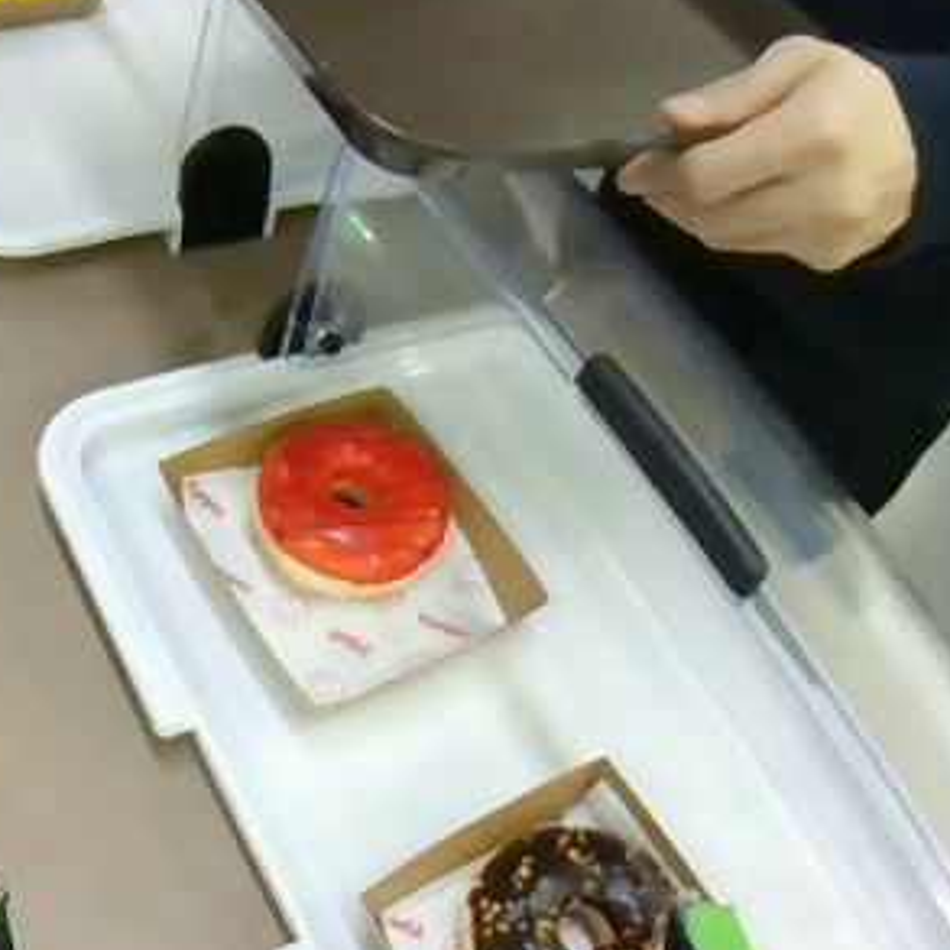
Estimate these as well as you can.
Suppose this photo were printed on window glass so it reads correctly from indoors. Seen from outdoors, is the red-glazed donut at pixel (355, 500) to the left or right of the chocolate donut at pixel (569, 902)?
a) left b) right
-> b)
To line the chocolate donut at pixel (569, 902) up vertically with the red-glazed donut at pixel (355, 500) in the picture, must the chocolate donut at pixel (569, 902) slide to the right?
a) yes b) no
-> b)
